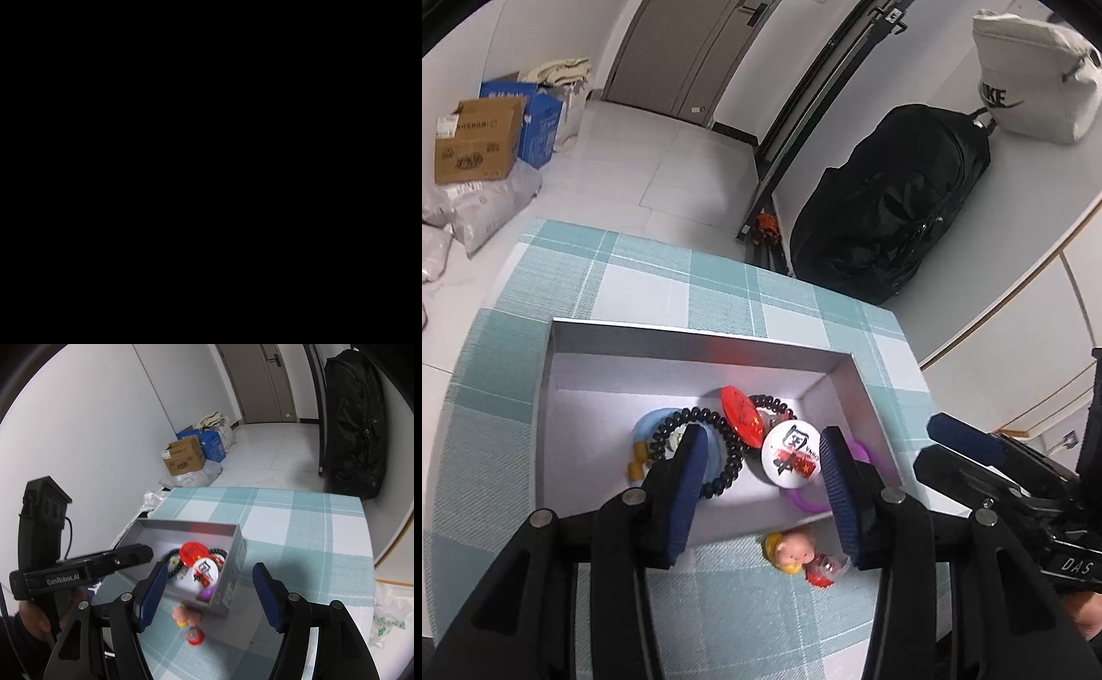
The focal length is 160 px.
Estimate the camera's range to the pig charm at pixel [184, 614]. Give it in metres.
0.16 meters or so.
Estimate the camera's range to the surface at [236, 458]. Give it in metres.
1.35 meters or so.
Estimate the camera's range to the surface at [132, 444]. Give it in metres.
0.91 meters or so.
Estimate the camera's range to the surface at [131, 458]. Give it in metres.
0.94 meters or so.
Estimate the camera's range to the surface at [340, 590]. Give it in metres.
0.13 meters or so.
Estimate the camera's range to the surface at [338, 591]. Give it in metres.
0.13 meters or so.
